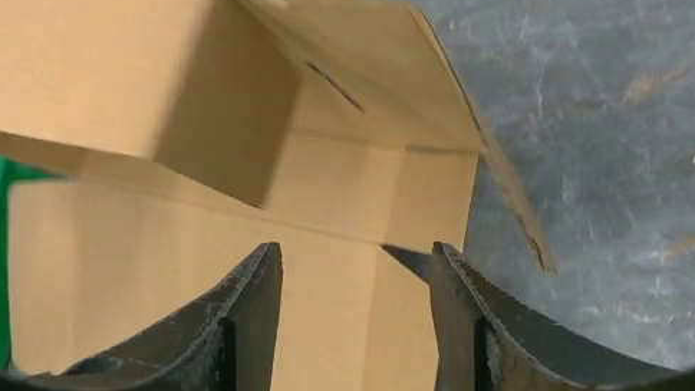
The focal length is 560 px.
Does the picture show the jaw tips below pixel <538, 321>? Nope.
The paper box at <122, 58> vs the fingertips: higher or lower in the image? Higher.
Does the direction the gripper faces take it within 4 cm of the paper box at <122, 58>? Nope.
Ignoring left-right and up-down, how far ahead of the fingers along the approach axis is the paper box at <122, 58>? Roughly 7.7 cm.
